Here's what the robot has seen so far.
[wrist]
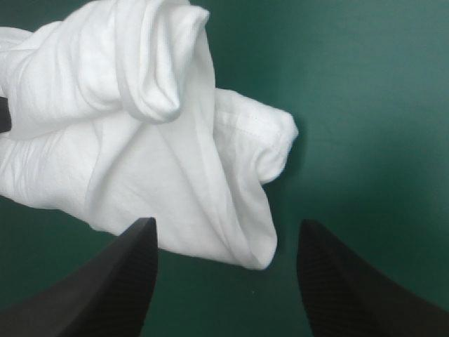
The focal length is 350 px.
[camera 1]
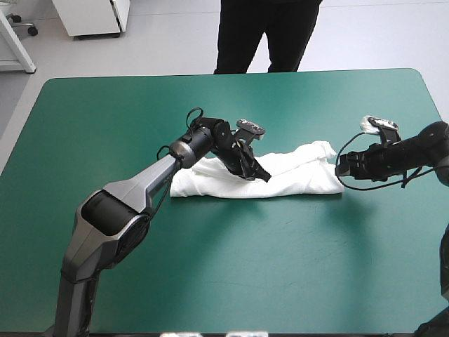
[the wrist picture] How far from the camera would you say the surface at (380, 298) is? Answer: The range from the camera to the surface at (380, 298) is 2.9 in.
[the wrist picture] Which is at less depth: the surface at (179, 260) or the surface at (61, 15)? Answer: For the surface at (179, 260) versus the surface at (61, 15), closer to the camera is the surface at (179, 260).
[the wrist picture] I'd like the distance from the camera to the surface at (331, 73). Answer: Measured from the camera, the surface at (331, 73) is 6.6 in away.
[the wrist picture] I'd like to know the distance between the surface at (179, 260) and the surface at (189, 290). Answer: The Euclidean distance from the surface at (179, 260) to the surface at (189, 290) measures 0.7 in.
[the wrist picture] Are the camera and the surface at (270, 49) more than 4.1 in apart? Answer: yes
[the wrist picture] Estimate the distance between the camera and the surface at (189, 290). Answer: From where the picture was taken, the surface at (189, 290) is about 8.0 in away.
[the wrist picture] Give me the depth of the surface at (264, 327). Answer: From the lens, the surface at (264, 327) is about 7.1 in away.
